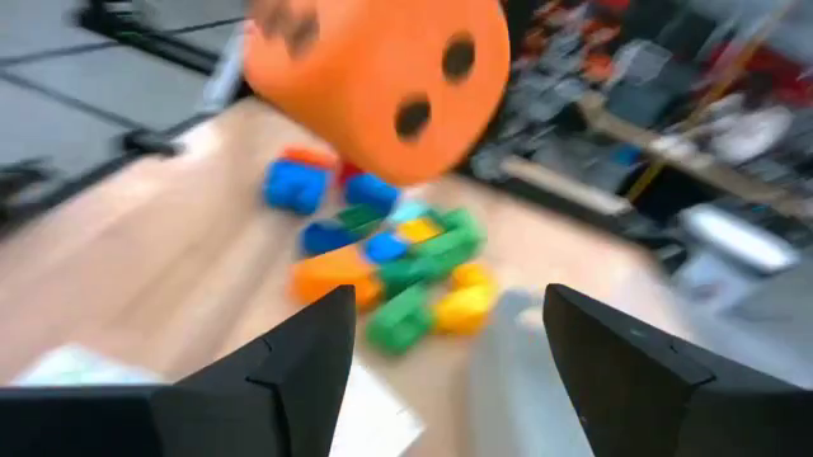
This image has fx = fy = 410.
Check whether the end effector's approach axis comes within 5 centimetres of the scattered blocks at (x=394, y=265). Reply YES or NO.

NO

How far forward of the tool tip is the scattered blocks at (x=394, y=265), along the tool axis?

0.260 metres from the fingertips.

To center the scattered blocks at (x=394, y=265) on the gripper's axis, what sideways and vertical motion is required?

Move 0.025 metres to the left and 0.114 metres down.

